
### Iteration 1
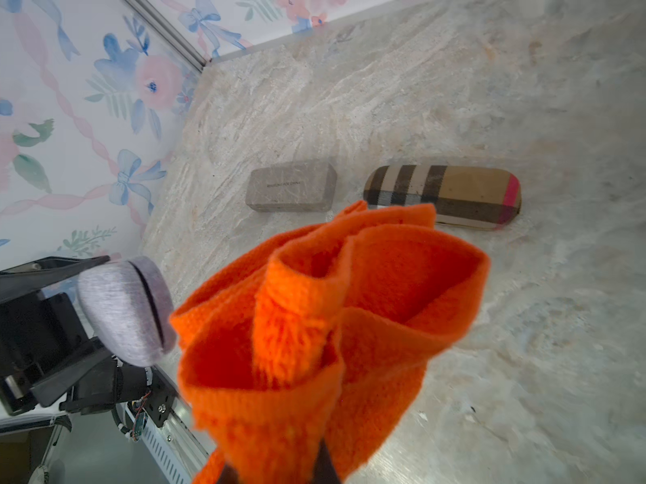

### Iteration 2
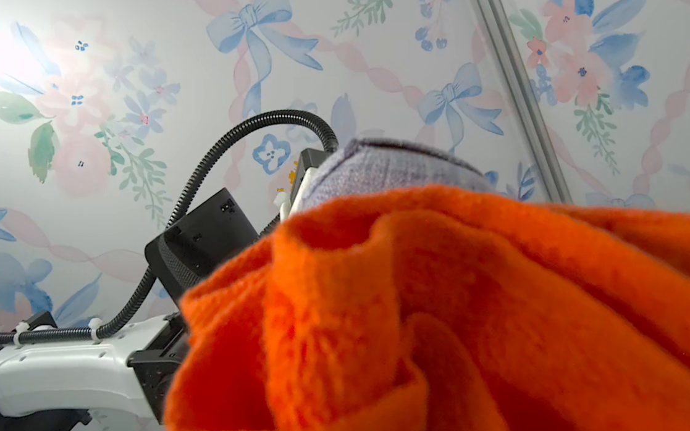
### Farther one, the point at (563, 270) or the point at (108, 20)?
the point at (108, 20)

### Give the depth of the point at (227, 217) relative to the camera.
approximately 11.3 in

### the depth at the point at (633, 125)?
approximately 24.6 in

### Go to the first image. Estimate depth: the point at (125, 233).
approximately 27.1 in

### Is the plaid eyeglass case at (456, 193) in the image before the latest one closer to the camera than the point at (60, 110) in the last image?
yes

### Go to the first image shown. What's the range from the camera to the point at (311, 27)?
approximately 22.2 in

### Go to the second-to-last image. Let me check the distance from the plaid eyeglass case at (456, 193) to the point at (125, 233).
approximately 31.2 in

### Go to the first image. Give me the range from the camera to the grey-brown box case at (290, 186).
approximately 17.2 in

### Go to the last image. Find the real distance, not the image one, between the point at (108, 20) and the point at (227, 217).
approximately 19.9 in

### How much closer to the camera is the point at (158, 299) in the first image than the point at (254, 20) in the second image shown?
18.7 in

